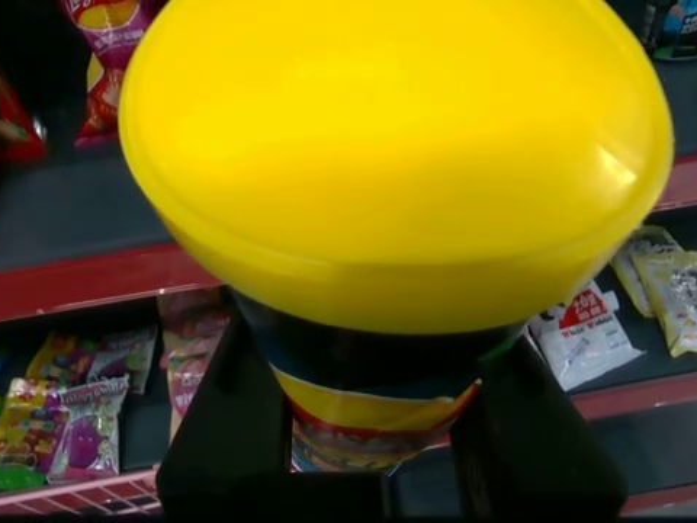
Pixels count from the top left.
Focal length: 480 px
### Q: distance between pixel column 132, row 330 and pixel column 151, row 257? (in centimeters) No need to be exact. Don't use digits.
Fifty-two centimetres.

### Q: distance between pixel column 32, row 26 and pixel column 129, row 204? (in centimeters) No need to be exact. Don't use digits.
Twenty-eight centimetres.

### Q: distance between pixel column 630, row 292 and pixel column 25, row 394? (in centimeters) No need to be exact. Don't use digits.
Ninety-nine centimetres.

### As seen in the photo, which lies farther from the camera: pixel column 129, row 204 or pixel column 132, row 330?
Pixel column 132, row 330.

### Can you see whether pixel column 32, row 26 or pixel column 9, row 411 is farther from the camera?
Pixel column 9, row 411.

